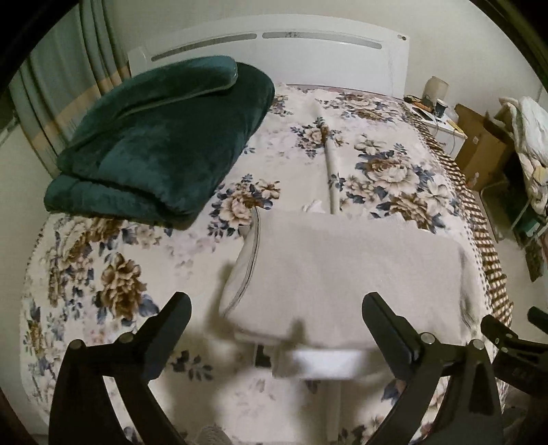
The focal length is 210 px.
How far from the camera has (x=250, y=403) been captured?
27.3 cm

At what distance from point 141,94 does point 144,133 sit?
9.59 inches

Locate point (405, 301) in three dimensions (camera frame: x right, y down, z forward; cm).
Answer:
(14.3, 7.6, 18.9)

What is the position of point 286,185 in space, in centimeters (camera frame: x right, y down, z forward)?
(3.1, -12.6, 54.8)

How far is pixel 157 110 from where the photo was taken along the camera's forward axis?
0.507 metres

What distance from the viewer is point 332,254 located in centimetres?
21.4

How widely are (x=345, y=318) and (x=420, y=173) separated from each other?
0.648 metres

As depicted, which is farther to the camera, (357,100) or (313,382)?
(357,100)

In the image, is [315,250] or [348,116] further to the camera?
[348,116]

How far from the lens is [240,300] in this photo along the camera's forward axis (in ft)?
0.626

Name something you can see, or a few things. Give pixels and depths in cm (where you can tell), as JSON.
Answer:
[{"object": "folded dark green blanket", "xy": [164, 137], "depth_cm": 43.6}, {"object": "pale grey folded garment", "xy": [346, 274], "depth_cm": 20.4}, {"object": "floral bedspread", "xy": [103, 267], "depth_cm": 41.7}, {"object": "white headboard", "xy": [274, 51], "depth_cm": 89.3}, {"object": "nightstand", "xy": [447, 138]}]

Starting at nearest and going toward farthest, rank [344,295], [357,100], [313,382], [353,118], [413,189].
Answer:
[344,295] → [313,382] → [413,189] → [353,118] → [357,100]

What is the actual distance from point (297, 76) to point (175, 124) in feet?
3.117

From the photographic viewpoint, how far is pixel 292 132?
691 millimetres

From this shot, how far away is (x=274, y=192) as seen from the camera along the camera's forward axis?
535 millimetres

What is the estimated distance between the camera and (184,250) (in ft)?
1.454

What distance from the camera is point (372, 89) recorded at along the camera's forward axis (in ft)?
3.334

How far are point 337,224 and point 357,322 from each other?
112mm
